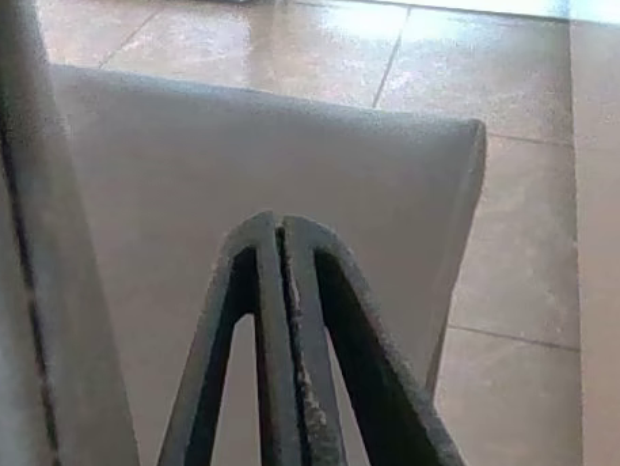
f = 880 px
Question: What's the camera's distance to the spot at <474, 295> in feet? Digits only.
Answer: 4

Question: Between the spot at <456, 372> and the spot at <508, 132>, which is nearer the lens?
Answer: spot at <456, 372>

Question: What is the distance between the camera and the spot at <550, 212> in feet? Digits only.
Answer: 5

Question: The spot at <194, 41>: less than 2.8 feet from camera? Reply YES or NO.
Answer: NO

